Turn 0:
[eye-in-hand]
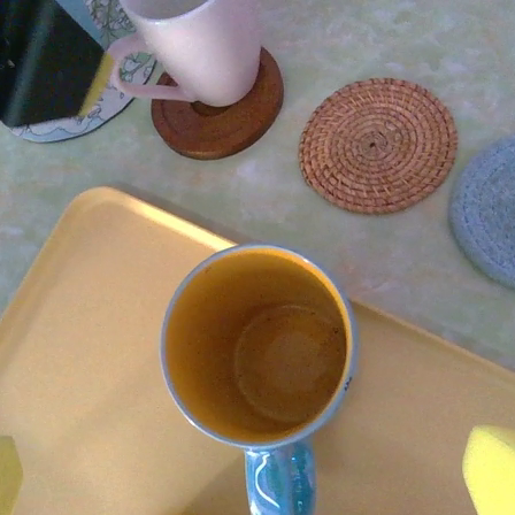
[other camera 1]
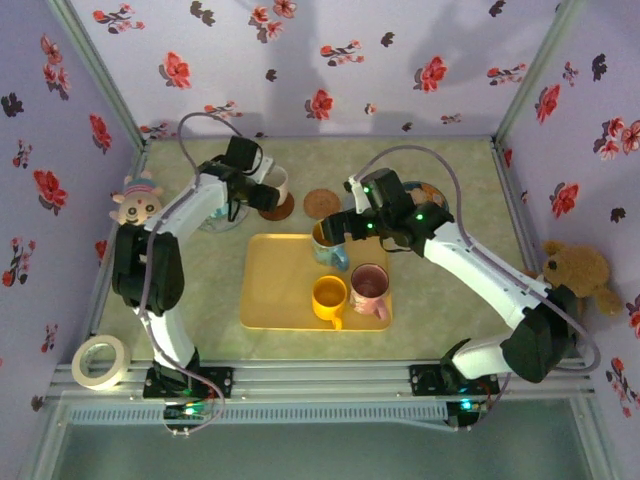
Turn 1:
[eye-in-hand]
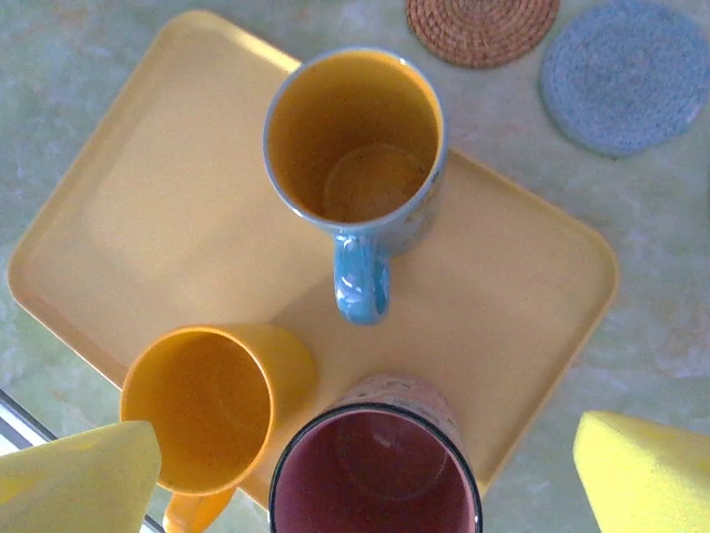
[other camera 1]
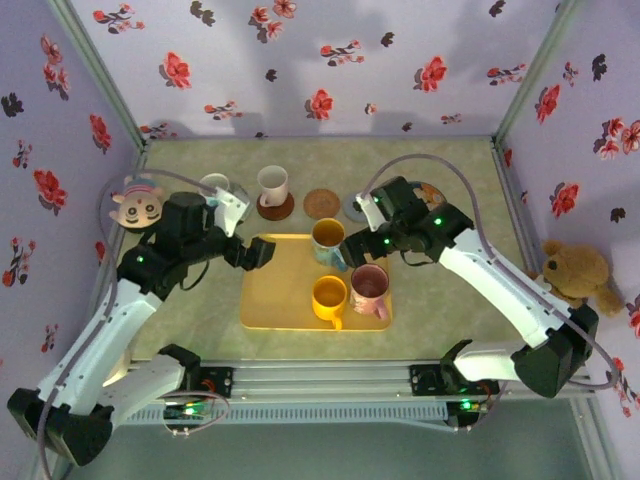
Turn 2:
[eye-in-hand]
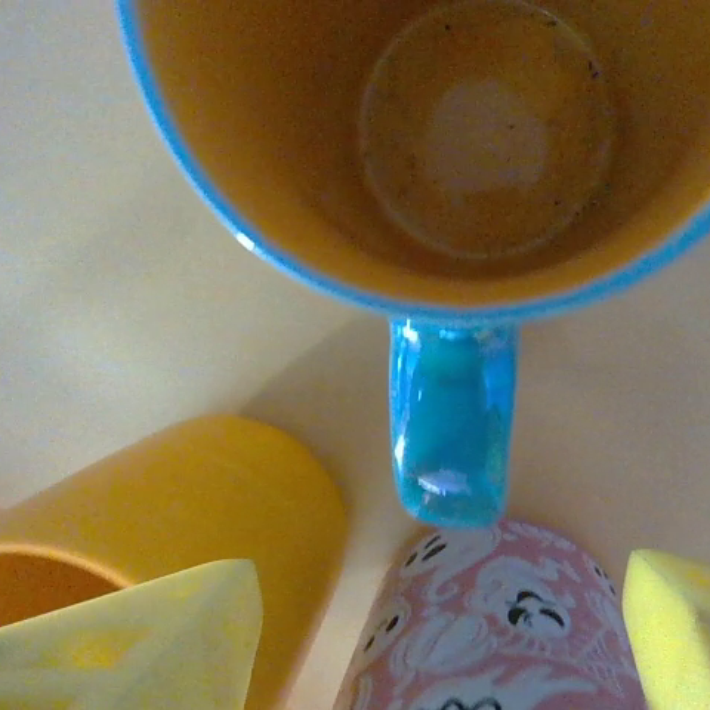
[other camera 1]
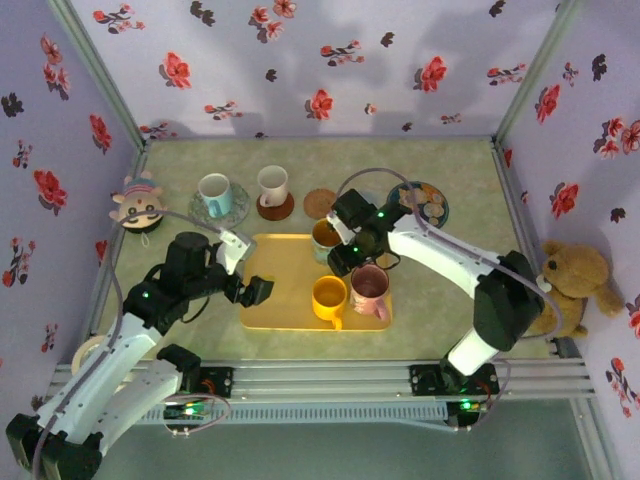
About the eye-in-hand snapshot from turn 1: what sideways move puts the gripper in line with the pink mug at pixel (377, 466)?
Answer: 11 millimeters right.
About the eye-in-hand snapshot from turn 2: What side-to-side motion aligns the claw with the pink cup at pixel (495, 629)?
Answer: 12 millimeters right.
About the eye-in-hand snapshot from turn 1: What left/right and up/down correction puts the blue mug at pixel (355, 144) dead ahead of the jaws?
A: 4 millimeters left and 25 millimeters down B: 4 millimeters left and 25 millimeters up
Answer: B
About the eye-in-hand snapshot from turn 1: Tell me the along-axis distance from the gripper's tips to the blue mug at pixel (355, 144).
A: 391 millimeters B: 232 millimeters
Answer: B
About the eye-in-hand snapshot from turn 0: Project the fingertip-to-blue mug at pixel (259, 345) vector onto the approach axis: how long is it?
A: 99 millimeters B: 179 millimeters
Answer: B
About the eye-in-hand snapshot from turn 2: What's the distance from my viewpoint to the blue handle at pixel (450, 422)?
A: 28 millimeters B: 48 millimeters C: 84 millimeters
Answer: C
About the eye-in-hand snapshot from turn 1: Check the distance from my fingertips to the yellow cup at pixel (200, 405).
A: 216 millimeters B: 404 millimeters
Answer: A
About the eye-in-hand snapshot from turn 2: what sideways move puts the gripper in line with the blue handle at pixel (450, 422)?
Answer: 1 millimeter right.
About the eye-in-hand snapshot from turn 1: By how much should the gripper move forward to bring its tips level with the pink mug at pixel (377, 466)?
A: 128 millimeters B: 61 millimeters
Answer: A
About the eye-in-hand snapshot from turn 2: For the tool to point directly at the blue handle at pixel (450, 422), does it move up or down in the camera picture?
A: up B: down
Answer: A
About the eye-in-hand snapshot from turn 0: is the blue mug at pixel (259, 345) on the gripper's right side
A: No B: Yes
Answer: B
